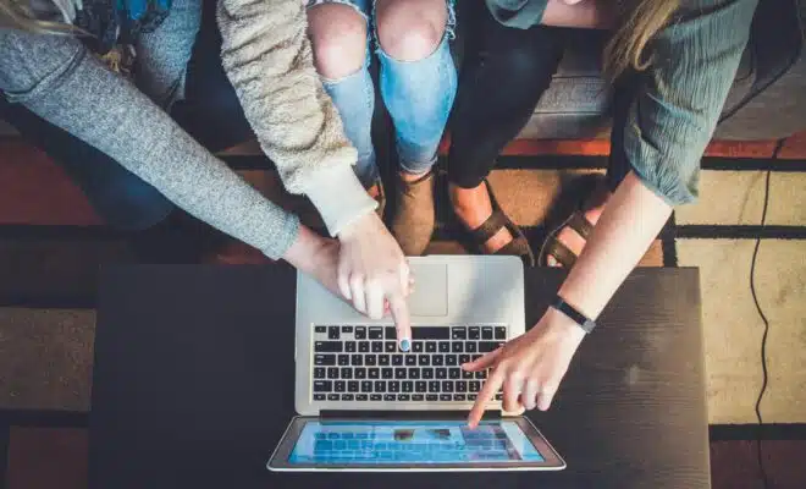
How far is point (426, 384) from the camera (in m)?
0.807
